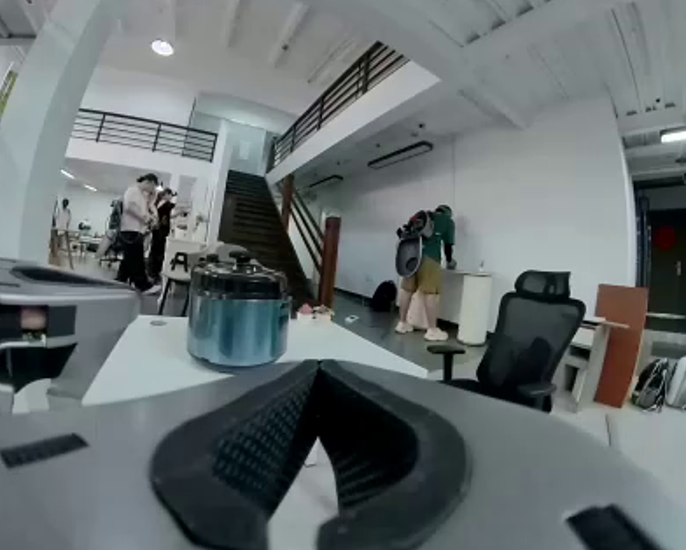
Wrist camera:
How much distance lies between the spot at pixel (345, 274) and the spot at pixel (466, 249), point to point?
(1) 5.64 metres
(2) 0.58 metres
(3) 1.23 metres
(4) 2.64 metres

(4)

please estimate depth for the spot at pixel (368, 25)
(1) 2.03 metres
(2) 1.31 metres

(2)

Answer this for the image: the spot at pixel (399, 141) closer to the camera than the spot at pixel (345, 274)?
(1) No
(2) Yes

(2)

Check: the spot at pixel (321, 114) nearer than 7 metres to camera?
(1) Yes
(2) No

(1)

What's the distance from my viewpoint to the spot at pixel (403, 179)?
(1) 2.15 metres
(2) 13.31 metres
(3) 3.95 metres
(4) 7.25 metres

(3)

